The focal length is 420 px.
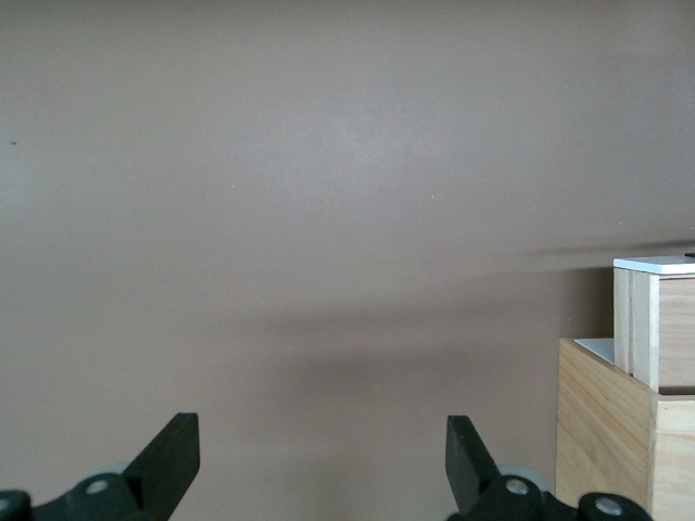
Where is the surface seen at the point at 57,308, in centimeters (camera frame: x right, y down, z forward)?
(-42.0, 6.2, 59.6)

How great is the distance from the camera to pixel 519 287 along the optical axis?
574 mm

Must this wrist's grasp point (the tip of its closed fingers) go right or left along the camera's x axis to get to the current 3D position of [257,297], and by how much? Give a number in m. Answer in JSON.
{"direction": "left", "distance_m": 0.119}

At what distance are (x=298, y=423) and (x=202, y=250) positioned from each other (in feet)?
0.92

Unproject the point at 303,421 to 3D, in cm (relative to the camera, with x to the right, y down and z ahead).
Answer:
(-6.8, 22.5, 60.3)

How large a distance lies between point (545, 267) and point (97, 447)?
69.7cm

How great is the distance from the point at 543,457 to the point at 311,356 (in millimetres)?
363

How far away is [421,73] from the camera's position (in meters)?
0.54

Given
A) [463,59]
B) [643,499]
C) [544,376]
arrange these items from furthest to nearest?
[544,376] > [463,59] > [643,499]

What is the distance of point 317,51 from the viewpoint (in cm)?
54.2

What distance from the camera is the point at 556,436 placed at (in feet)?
1.94

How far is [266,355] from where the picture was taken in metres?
0.59

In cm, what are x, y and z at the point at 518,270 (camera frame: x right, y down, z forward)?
(22.8, 0.8, 57.1)

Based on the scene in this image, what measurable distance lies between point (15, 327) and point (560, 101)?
814 millimetres

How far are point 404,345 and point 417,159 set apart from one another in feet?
0.84

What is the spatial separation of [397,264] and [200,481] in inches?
17.08

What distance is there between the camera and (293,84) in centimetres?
54.8

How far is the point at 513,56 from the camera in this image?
21.05 inches

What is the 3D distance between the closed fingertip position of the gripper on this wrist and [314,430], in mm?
475

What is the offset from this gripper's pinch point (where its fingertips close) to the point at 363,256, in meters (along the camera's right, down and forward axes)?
(0.027, -0.074, 0.410)

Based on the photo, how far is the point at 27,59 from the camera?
556 mm

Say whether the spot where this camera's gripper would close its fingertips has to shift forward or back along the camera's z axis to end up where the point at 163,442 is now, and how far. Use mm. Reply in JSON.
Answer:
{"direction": "back", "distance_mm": 36}

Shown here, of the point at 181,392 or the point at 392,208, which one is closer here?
the point at 392,208

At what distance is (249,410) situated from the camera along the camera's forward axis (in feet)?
1.98

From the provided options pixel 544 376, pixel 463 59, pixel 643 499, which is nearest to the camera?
pixel 643 499

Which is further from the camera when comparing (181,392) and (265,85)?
(181,392)
